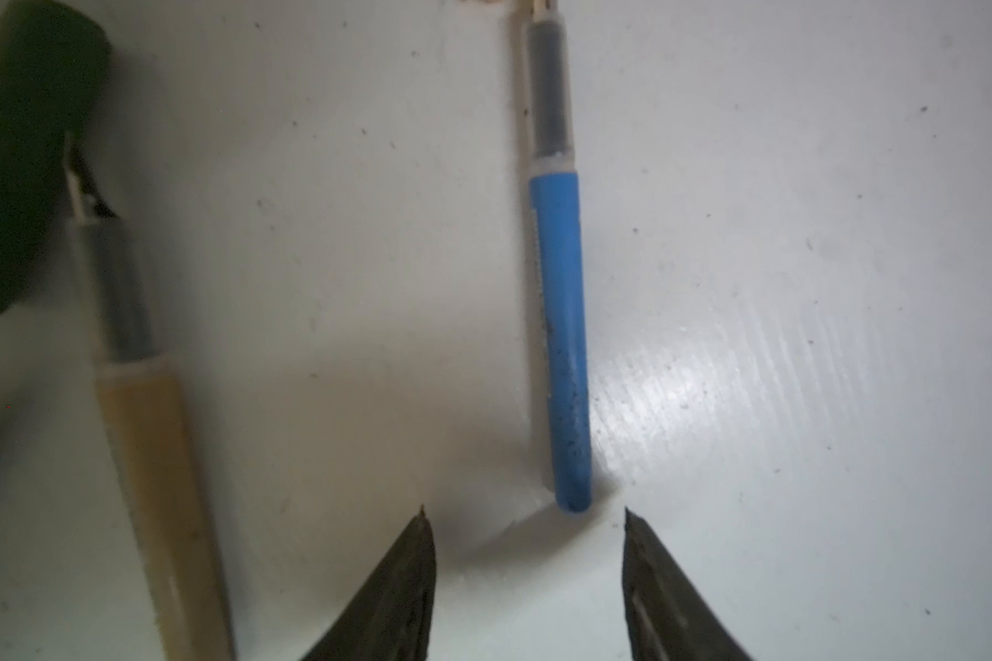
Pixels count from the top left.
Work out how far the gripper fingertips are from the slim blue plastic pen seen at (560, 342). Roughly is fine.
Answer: 5 centimeters away.
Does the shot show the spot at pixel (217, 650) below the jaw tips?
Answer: Yes.
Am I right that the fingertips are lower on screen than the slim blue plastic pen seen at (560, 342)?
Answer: Yes.
